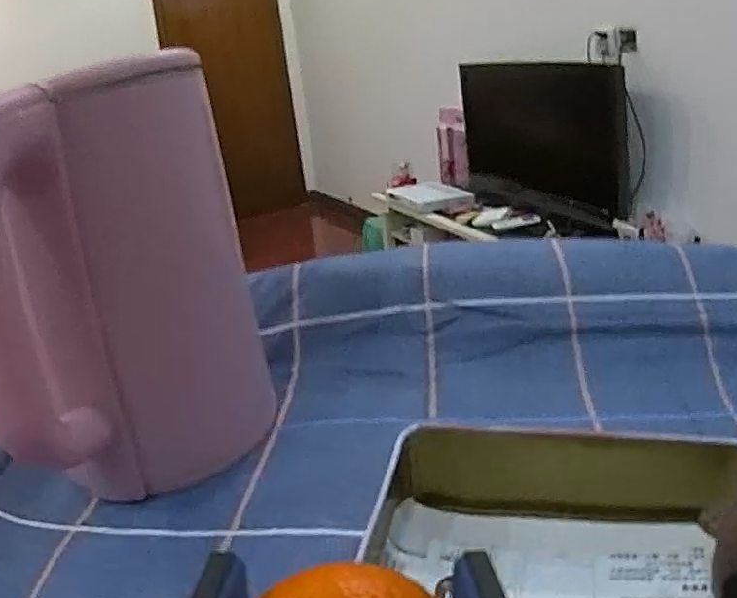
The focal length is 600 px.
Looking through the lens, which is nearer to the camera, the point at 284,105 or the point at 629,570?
the point at 629,570

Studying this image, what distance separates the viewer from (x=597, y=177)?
1613mm

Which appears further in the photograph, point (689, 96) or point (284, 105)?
point (284, 105)

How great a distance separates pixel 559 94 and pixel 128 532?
171.8cm

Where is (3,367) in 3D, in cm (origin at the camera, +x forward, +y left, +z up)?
(19.4, 13.8, -2.0)

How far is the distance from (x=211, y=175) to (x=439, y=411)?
0.582ft

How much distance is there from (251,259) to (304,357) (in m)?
3.115

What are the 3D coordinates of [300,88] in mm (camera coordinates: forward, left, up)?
(4293, 493, 1608)

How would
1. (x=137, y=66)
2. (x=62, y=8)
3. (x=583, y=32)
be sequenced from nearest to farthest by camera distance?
1. (x=137, y=66)
2. (x=583, y=32)
3. (x=62, y=8)

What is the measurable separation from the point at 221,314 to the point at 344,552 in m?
0.136

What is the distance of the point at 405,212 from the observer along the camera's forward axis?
7.460 ft

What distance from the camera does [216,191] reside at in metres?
0.298

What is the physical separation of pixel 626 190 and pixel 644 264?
4.369ft

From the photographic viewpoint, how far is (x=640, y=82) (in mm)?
1519

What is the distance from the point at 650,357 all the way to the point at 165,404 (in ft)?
0.927

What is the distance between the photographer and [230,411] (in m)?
0.306

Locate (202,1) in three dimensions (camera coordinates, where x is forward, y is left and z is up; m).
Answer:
(3.811, 1.140, 2.208)

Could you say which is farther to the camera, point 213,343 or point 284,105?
point 284,105

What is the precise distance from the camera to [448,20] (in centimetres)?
235.2

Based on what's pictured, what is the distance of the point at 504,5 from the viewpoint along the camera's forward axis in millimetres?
1982

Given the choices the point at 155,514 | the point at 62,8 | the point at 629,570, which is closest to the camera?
the point at 629,570

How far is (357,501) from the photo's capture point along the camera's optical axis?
26.6cm

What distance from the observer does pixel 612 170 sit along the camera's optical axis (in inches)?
60.82
